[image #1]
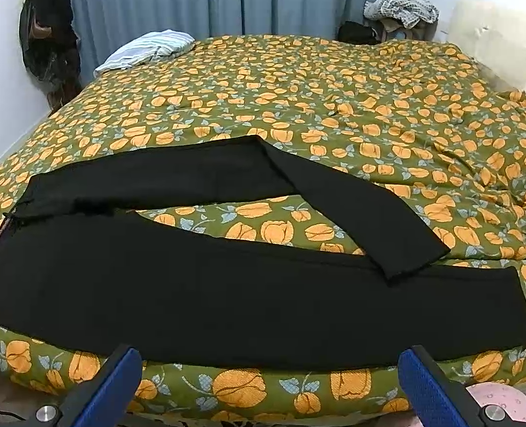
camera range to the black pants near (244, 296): 34.6 centimeters
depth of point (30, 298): 32.6 centimeters
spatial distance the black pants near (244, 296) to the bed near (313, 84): 82.9 centimeters
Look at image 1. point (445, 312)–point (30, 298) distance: 56.9 centimeters
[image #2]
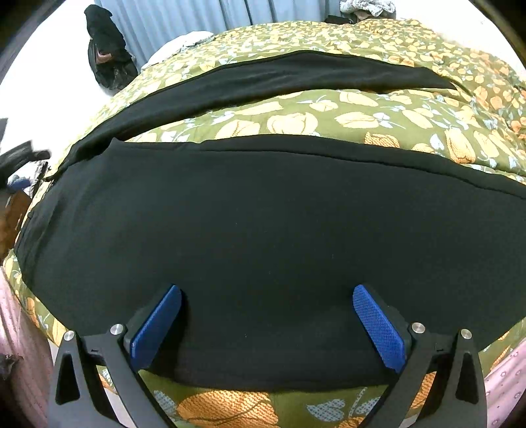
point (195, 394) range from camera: 7.8 centimeters
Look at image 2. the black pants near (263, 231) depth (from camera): 11.9 centimeters
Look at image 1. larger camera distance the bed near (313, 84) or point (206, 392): the bed near (313, 84)
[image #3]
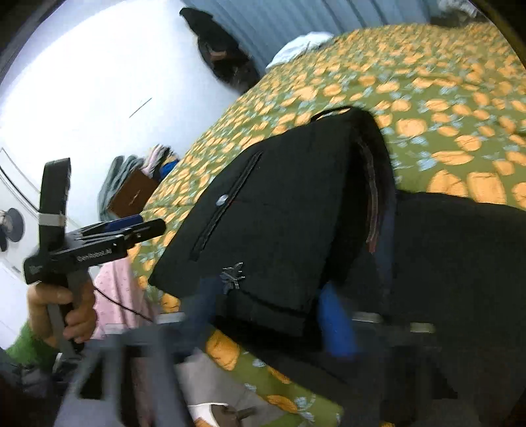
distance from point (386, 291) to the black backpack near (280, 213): 9.7 centimeters
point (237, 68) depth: 186.7 centimeters
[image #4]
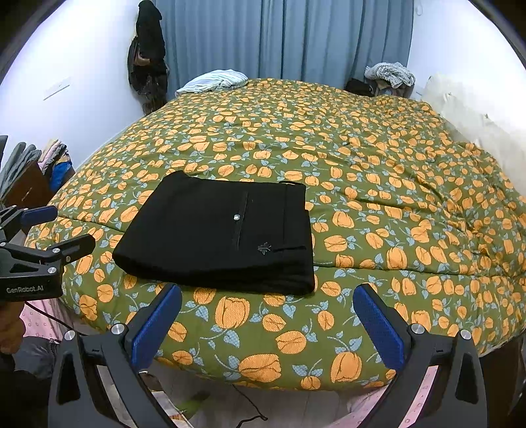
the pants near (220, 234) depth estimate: 30.2 centimeters
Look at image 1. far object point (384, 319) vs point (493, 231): point (493, 231)
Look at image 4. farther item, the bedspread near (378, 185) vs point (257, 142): point (257, 142)
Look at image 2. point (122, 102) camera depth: 35.1 centimeters
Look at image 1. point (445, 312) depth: 31.9 centimeters
